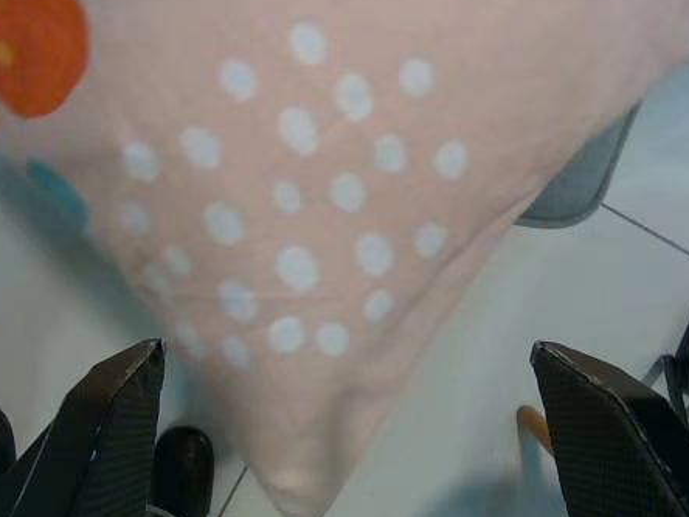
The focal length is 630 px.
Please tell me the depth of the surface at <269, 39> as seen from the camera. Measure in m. approximately 0.18 metres
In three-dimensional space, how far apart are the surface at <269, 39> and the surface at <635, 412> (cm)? approximately 14 centimetres
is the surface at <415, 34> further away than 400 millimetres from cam no
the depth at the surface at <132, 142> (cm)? approximately 19 centimetres
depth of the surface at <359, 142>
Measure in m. approximately 0.20 metres
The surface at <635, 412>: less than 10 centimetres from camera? yes
